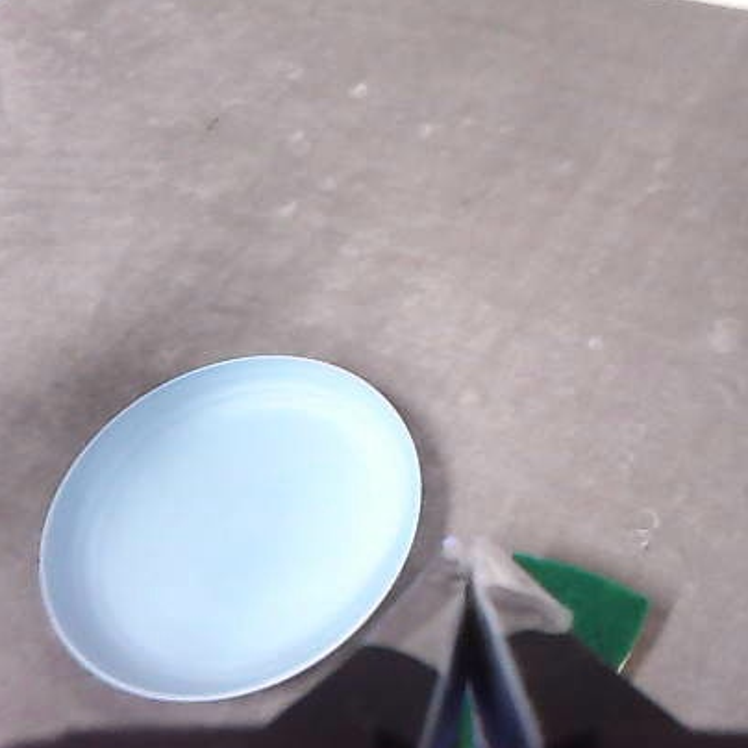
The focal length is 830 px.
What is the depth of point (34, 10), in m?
0.804
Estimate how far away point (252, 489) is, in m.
0.464
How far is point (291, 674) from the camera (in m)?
0.386
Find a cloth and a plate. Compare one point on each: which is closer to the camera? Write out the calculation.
Cloth: pixel (585, 617), depth ≈ 37.5 cm
Plate: pixel (236, 523), depth ≈ 45.3 cm
Depths: 37.5 < 45.3
Answer: cloth
